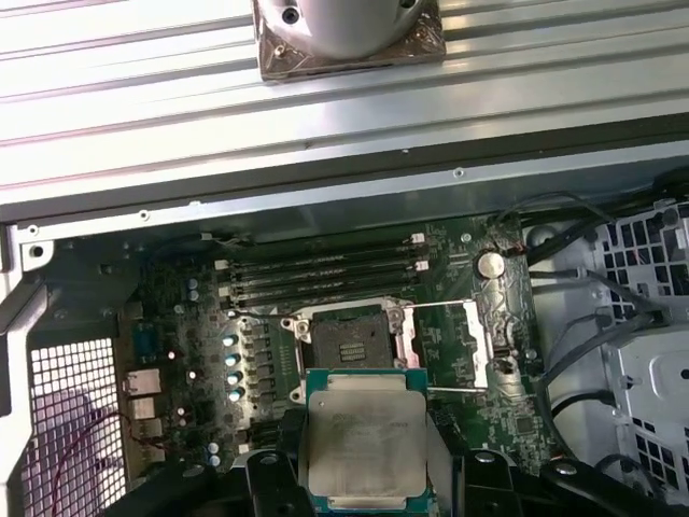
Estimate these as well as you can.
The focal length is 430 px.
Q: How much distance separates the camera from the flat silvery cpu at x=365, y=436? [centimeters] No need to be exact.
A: 16 centimeters
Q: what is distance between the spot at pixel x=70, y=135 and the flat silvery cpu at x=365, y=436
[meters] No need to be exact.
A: 0.37 meters
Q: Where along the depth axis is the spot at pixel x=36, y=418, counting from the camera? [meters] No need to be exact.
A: 0.22 meters
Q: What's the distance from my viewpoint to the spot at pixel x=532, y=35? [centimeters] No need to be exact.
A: 37 centimeters
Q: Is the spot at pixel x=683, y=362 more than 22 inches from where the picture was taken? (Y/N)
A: N
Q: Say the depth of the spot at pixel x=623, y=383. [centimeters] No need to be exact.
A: 24 centimeters
